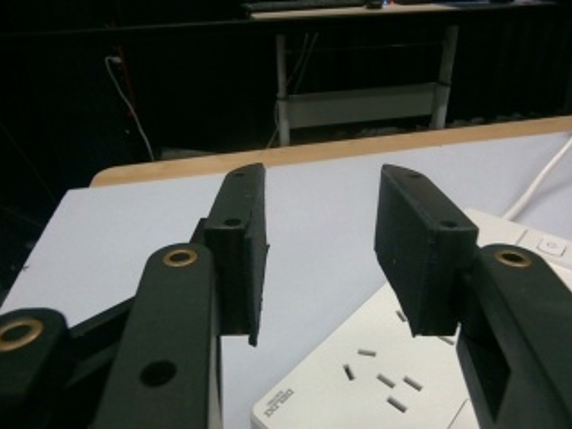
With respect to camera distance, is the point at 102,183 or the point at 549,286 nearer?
the point at 549,286

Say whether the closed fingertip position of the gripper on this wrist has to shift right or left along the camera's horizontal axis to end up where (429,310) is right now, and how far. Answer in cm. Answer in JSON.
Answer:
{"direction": "right", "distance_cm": 1.9}

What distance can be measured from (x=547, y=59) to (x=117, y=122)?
2334mm

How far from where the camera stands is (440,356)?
171 millimetres

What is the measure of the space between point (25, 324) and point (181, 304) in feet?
0.080

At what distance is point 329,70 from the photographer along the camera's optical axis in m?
2.182

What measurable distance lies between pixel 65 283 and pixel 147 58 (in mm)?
1943

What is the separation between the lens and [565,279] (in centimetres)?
21.1

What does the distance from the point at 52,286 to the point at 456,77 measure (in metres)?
2.424

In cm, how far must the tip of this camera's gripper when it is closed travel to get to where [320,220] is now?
21.0

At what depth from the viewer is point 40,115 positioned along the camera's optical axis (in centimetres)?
125.1

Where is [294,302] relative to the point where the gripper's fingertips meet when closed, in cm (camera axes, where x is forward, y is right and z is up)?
(12.9, -0.8, -4.9)

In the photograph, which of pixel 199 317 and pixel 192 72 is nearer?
pixel 199 317

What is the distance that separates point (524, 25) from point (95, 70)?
219.5 centimetres

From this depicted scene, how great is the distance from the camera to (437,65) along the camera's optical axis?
2.230 metres

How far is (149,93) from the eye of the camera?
2.016 m

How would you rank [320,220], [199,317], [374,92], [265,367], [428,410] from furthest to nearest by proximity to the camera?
[374,92]
[320,220]
[265,367]
[428,410]
[199,317]

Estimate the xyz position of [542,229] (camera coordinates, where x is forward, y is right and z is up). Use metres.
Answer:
(0.296, 0.200, -0.012)

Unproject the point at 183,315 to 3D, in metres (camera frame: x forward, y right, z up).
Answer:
(0.061, -0.016, -0.016)

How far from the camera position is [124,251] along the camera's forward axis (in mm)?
297

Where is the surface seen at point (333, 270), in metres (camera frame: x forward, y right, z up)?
(0.267, 0.033, -0.039)

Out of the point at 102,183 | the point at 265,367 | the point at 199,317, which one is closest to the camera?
the point at 199,317

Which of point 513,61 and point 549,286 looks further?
point 513,61

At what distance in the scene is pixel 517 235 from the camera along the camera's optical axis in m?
0.249

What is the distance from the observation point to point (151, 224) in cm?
33.0

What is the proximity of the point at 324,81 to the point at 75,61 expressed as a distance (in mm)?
1324

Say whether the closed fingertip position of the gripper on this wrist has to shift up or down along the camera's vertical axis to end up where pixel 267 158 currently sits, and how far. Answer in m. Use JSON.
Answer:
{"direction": "up", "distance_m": 0.076}
